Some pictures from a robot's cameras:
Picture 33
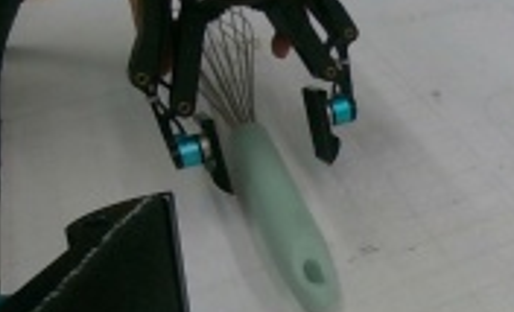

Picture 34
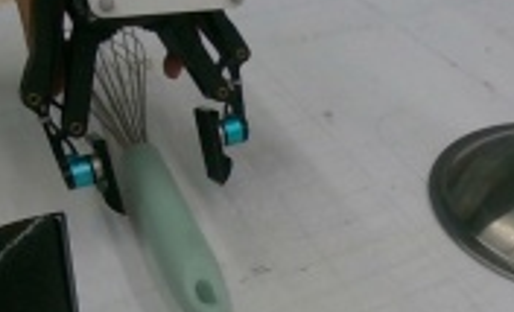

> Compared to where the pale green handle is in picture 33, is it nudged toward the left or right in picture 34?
left
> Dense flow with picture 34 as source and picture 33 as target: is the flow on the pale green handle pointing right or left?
right
